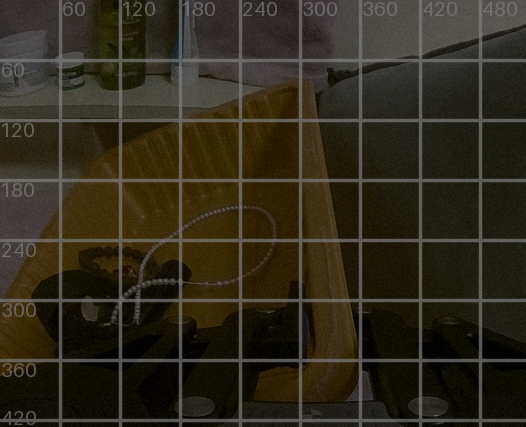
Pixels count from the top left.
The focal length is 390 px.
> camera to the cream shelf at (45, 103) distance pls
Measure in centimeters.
about 33.7 cm
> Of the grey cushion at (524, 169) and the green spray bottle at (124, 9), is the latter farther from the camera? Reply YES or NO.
YES
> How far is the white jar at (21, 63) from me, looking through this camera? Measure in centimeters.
about 32.8 cm
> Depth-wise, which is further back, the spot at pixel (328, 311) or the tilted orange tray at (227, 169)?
the tilted orange tray at (227, 169)
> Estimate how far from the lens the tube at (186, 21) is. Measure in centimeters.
about 33.4 cm
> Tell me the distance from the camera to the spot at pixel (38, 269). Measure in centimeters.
about 23.7 cm
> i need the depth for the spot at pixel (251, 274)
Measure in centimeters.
about 24.7 cm
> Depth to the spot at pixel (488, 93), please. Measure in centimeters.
about 18.1 cm
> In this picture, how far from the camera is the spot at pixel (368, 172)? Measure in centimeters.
about 26.0 cm
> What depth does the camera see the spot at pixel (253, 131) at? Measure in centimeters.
about 32.5 cm
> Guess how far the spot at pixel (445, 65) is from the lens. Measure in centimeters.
about 23.3 cm
